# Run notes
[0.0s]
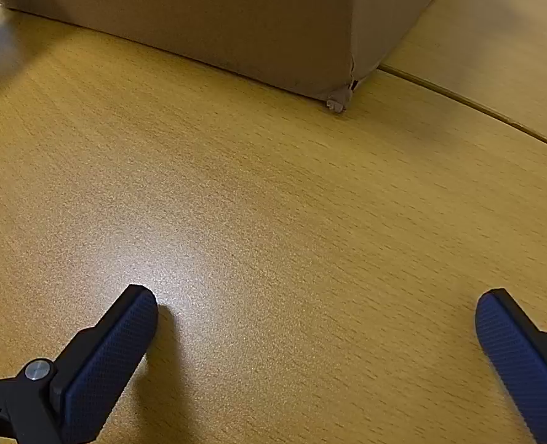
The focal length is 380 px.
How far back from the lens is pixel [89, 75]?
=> About 191 mm
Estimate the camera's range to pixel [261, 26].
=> About 139 mm
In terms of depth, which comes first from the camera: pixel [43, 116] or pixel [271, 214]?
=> Pixel [271, 214]
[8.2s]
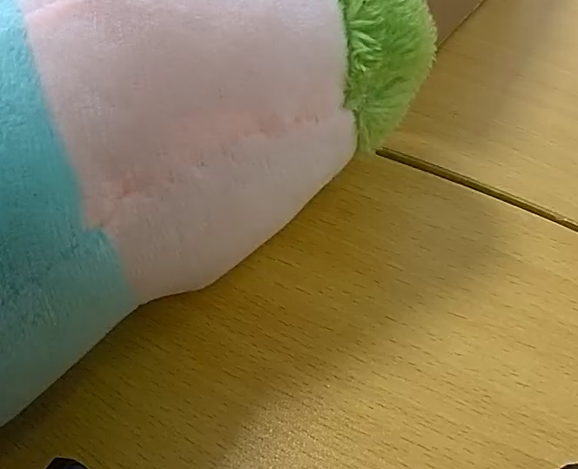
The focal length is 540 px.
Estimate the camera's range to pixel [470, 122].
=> About 201 mm
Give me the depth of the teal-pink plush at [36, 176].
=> About 81 mm
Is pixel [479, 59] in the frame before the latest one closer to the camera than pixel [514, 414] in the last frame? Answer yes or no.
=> No
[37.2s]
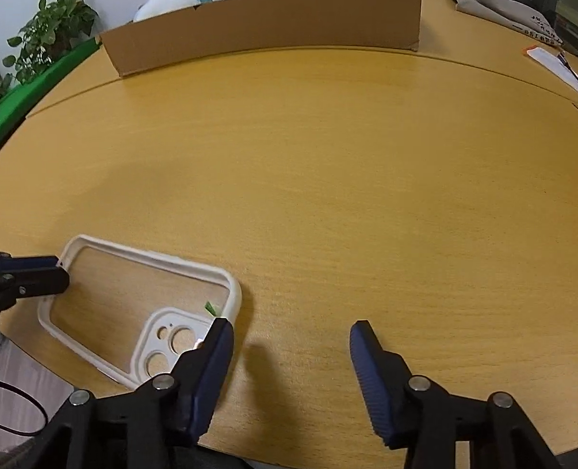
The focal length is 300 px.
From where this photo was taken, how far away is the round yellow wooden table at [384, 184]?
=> About 181 mm
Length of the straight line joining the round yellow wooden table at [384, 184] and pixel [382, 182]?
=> About 2 mm
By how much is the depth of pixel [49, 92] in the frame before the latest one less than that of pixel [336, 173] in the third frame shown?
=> 109 mm
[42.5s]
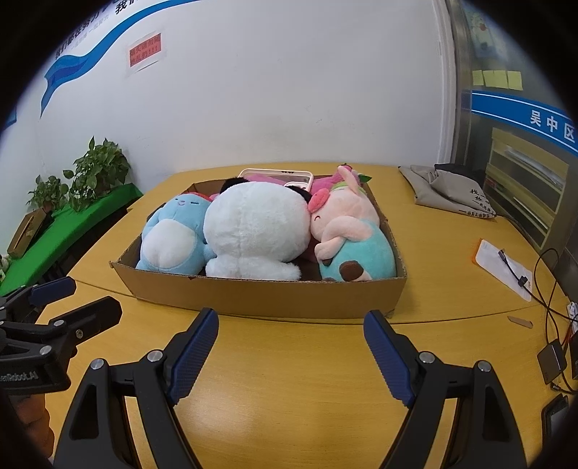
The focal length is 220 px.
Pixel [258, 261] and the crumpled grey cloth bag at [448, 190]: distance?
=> About 625 mm
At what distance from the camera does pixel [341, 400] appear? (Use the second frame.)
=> About 122 mm
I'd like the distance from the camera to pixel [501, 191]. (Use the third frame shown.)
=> About 166 mm
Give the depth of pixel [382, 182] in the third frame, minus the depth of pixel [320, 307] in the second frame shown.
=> 40 mm
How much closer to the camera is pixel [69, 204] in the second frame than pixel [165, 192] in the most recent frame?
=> 703 mm
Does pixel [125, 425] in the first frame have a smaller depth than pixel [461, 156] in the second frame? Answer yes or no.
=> Yes
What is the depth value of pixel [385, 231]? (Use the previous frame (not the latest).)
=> About 162 mm
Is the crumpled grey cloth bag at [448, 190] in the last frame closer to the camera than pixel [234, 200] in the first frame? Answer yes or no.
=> No
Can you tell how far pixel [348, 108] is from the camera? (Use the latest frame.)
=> About 754 mm
